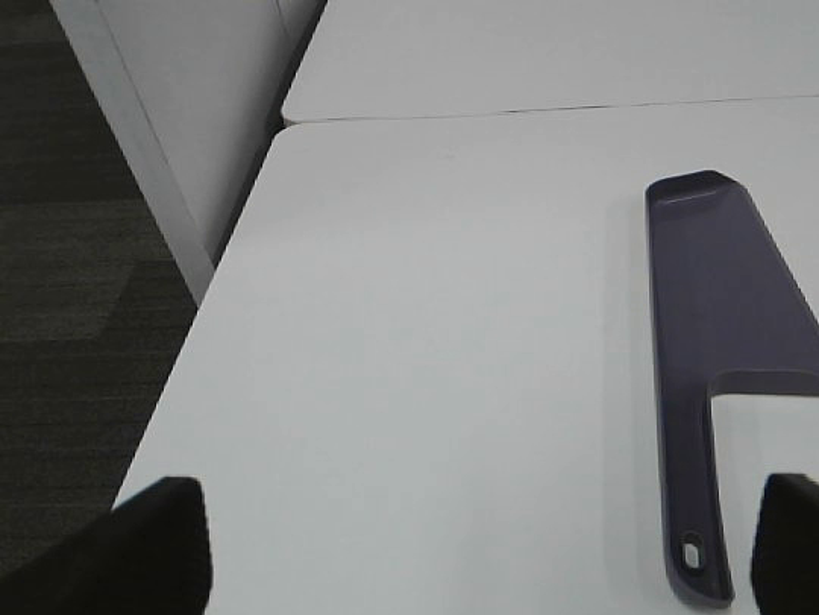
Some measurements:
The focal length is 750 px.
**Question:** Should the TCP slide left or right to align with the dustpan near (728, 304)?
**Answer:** Right for the dustpan near (728, 304).

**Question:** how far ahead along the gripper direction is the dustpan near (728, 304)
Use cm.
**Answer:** Something like 38.1cm.

